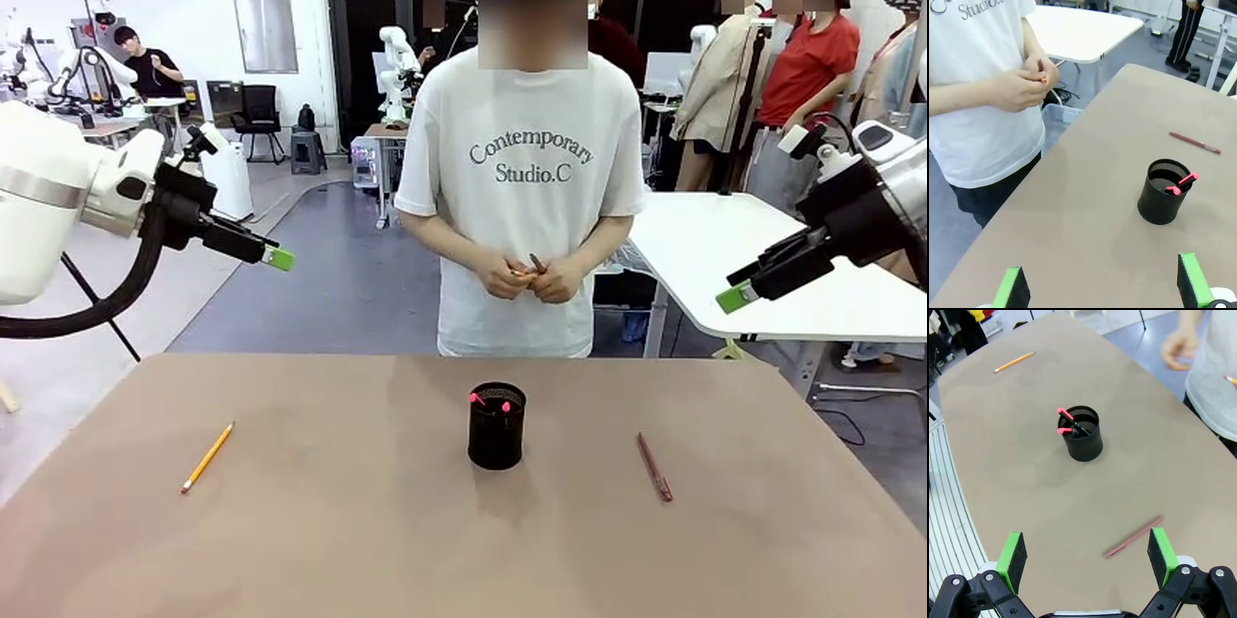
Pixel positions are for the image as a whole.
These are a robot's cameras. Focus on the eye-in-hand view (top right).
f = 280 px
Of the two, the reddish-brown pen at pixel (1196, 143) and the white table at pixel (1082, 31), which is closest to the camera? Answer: The closer one is the reddish-brown pen.
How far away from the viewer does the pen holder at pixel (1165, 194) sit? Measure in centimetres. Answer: It's 46.1cm away.
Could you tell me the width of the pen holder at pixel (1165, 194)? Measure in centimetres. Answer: About 7.3cm across.
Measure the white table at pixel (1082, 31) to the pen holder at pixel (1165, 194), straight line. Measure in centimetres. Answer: Roughly 95.9cm.
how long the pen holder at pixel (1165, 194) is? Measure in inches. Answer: About 4.9in.
